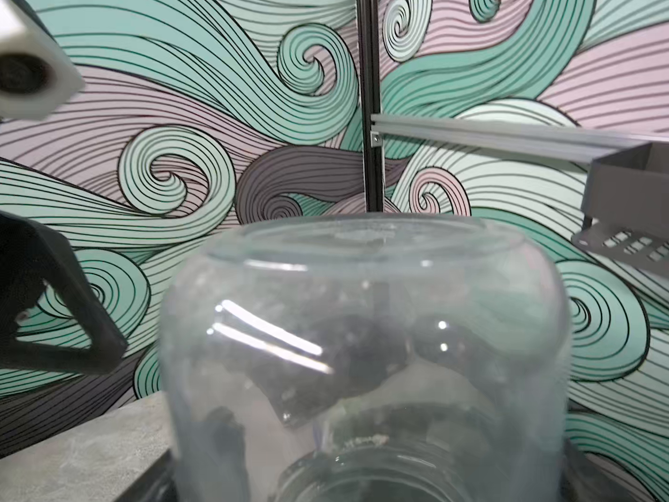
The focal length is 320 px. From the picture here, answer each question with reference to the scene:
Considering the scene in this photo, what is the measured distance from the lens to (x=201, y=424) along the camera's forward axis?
0.100 metres

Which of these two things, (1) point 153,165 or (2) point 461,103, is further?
(1) point 153,165

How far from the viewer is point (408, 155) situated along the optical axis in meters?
0.607

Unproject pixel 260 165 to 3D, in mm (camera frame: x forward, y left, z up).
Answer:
(605, 133, 148)

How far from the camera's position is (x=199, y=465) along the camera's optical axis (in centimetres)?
9.2

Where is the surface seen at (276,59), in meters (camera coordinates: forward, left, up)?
(0.558, 0.096, 0.309)

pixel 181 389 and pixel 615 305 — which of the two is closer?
pixel 181 389

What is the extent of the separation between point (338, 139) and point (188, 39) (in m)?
0.289

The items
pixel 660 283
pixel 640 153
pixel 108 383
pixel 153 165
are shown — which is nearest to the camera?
pixel 640 153

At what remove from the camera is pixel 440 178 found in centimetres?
55.1

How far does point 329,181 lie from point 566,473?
639mm

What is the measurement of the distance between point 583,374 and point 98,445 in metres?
0.700

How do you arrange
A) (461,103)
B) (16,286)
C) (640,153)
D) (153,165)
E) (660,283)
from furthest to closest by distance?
(153,165) → (461,103) → (660,283) → (640,153) → (16,286)

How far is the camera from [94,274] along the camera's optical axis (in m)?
0.547

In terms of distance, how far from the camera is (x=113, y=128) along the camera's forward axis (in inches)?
19.56

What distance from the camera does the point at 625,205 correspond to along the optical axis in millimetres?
195

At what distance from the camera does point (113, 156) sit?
1.665 feet

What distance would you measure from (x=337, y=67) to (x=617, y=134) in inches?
18.50

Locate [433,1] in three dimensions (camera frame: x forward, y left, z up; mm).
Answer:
(480, -157, 364)

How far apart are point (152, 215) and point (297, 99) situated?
311mm

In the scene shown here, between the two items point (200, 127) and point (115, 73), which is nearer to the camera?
point (115, 73)

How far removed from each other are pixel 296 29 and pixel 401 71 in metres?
0.195

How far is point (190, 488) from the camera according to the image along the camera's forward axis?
88 millimetres
